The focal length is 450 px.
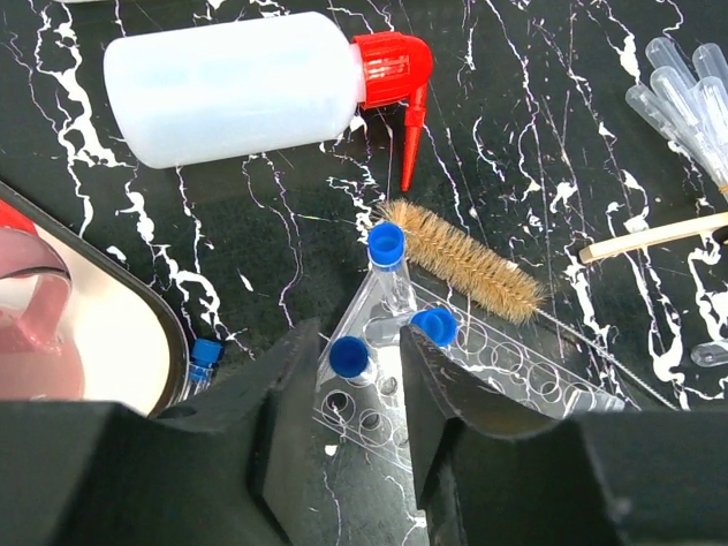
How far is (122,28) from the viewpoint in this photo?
253mm

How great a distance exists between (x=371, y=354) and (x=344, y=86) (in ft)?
0.430

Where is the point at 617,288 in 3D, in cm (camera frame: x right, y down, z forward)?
(14.1, 0.9, 24.8)

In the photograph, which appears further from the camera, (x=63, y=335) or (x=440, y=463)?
(x=63, y=335)

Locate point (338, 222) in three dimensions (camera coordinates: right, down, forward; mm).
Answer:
(-14, -27, 243)

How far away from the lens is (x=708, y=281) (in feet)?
0.829

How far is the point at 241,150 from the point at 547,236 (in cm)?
17.1

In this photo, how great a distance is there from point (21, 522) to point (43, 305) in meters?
0.180

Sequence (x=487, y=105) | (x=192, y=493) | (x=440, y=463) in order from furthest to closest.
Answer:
(x=487, y=105) > (x=440, y=463) > (x=192, y=493)

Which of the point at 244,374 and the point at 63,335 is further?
the point at 63,335

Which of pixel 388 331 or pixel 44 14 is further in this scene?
pixel 44 14

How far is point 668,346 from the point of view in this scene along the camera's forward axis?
0.803ft

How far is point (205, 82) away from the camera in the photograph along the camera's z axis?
195 millimetres

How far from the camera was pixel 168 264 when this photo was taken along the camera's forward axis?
233 millimetres

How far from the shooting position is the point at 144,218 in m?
0.236

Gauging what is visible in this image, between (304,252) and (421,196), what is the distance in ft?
0.233

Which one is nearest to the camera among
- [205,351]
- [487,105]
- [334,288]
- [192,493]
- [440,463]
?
[192,493]

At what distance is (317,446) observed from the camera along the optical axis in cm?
22.3

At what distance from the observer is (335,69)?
0.206m

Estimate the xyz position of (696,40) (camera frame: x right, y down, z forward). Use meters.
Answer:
(0.207, -0.145, 0.279)

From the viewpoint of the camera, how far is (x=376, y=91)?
219mm

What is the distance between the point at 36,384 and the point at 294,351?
13.4 centimetres

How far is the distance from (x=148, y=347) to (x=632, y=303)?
0.838 ft
